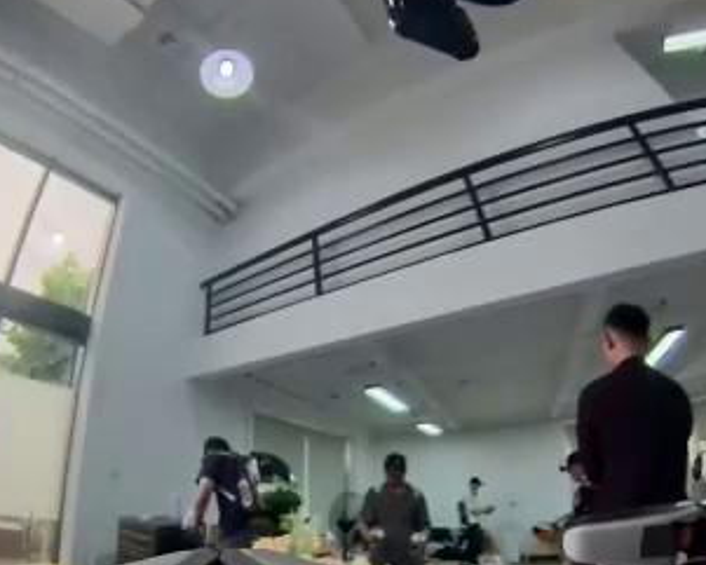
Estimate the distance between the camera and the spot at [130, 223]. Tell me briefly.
Approximately 3.45 meters.
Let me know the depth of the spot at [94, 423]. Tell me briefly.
2.27 meters or so.
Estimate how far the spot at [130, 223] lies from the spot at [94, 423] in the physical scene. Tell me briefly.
Straight line: 2.25 meters.
